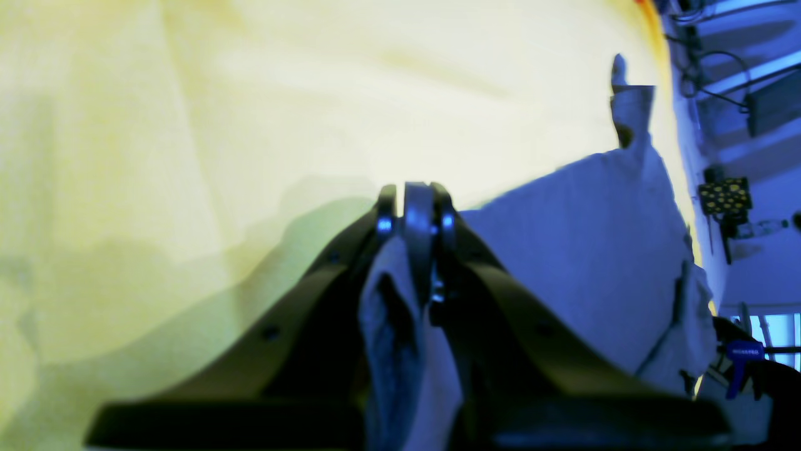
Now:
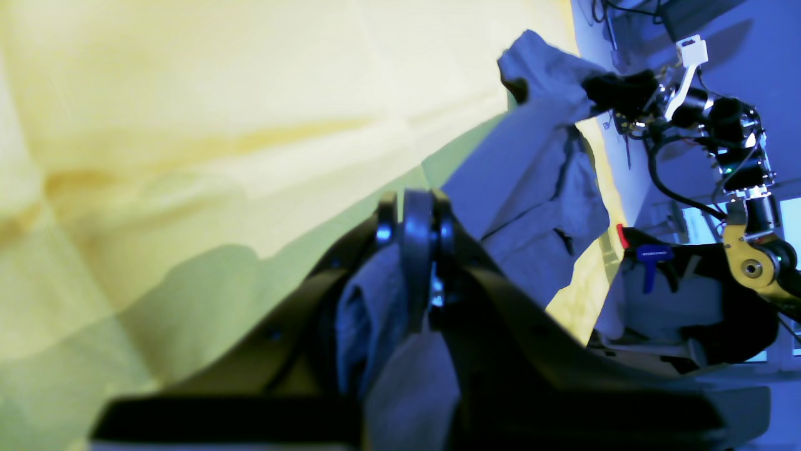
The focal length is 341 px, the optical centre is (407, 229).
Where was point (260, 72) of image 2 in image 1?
out of view
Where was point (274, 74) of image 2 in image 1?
out of view
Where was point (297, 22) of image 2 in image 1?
out of view
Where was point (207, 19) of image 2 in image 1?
out of view
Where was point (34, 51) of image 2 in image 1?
out of view
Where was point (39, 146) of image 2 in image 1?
out of view
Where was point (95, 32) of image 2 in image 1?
out of view
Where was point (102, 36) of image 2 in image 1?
out of view
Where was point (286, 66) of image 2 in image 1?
out of view
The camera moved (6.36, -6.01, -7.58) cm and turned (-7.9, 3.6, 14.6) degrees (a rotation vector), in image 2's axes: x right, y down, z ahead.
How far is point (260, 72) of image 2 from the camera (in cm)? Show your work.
In image 1: out of view, so can't triangulate
Depth ≈ 18.9 cm
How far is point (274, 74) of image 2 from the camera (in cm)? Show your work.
In image 1: out of view, so can't triangulate
Depth ≈ 19.4 cm
